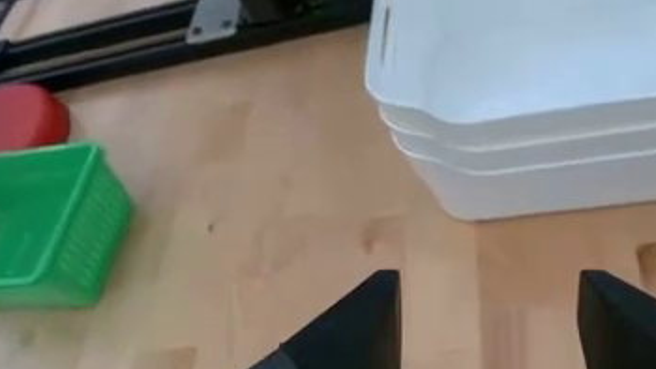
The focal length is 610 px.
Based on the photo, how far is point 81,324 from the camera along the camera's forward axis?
472 mm

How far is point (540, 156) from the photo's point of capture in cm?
30.9

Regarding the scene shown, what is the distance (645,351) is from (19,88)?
66.0cm

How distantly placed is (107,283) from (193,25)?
0.253 metres

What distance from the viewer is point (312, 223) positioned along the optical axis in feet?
1.437

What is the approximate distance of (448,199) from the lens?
365mm

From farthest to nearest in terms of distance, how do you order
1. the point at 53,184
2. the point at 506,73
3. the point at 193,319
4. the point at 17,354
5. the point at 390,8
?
the point at 53,184 → the point at 17,354 → the point at 193,319 → the point at 506,73 → the point at 390,8

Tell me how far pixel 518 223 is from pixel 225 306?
0.204 metres

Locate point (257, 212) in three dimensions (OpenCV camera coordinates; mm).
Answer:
(-50, 21, 465)

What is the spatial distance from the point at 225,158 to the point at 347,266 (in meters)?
0.161

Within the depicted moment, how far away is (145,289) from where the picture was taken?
1.529ft

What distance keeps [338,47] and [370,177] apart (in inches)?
5.87

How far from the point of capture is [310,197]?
1.484 ft

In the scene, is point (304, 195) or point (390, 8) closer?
point (390, 8)

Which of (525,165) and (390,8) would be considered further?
(390,8)

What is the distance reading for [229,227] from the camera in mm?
467

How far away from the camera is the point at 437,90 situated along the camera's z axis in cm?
38.8

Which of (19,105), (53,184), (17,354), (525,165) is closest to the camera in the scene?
(525,165)

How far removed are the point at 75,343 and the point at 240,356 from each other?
0.137 metres

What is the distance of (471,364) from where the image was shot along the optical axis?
33.5 centimetres

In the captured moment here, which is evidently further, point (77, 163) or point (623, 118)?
point (77, 163)

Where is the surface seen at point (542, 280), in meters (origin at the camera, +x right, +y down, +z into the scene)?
(0.127, 0.057, 0.344)

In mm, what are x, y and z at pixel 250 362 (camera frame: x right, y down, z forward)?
(-47, 113, 396)
